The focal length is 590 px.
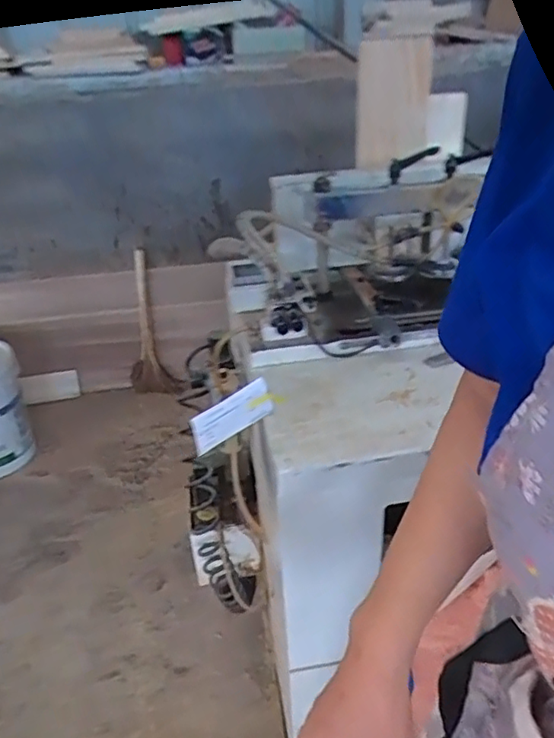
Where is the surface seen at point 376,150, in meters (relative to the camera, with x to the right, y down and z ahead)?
(0.189, -0.416, 1.117)

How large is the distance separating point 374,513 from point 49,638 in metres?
1.076

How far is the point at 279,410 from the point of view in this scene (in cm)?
81.1

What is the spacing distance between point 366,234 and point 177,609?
1.062m

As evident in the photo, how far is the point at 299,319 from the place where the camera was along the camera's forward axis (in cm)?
94.0

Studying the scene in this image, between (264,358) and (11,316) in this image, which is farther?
(11,316)

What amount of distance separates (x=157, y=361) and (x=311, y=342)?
1.909 metres

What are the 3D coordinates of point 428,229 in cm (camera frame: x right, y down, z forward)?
(26.3, -24.3, 102.3)

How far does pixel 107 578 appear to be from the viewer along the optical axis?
1651 mm

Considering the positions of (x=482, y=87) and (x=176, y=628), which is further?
(x=176, y=628)

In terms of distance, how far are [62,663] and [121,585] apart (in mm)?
279

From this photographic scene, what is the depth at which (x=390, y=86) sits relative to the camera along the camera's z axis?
106.7cm

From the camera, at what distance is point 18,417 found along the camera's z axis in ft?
7.012

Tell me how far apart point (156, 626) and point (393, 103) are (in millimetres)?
1306

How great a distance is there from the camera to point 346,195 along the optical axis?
107.7 centimetres

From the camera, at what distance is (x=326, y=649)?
0.901 meters

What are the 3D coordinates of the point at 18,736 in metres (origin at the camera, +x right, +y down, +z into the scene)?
(-0.538, 0.766, 1.223)

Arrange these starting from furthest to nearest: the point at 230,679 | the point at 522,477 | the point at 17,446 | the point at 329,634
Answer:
the point at 17,446, the point at 230,679, the point at 329,634, the point at 522,477

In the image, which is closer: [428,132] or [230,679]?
[428,132]

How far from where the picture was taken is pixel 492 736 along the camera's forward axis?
46.4 centimetres

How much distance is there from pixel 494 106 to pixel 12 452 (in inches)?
71.36

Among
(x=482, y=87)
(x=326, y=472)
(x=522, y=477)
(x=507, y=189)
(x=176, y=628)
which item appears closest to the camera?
(x=522, y=477)

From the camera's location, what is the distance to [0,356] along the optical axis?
2123 millimetres
